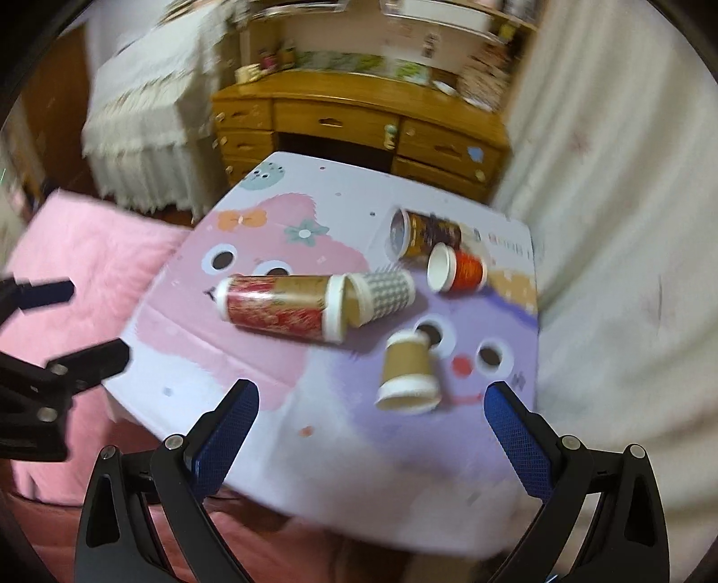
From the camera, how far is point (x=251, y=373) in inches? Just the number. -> 12.8
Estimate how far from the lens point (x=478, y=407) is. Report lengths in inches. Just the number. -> 14.0
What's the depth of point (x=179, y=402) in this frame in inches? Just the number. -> 11.2
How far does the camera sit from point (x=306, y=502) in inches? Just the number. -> 10.3
